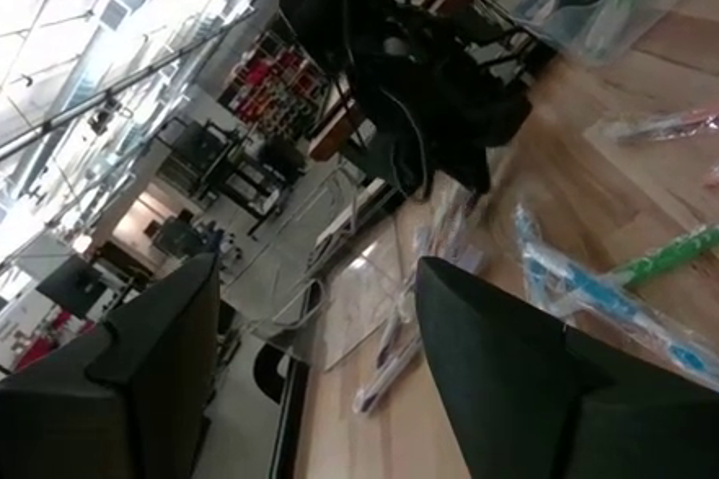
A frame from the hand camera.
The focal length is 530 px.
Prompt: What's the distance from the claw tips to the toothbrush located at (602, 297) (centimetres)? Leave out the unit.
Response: 30.5

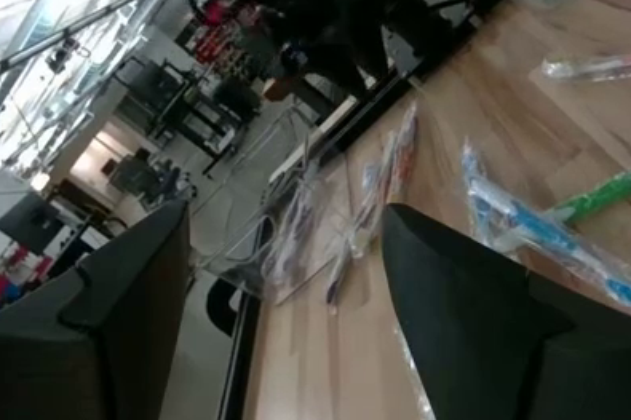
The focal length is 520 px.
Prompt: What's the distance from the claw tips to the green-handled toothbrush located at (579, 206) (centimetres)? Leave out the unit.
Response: 30.8

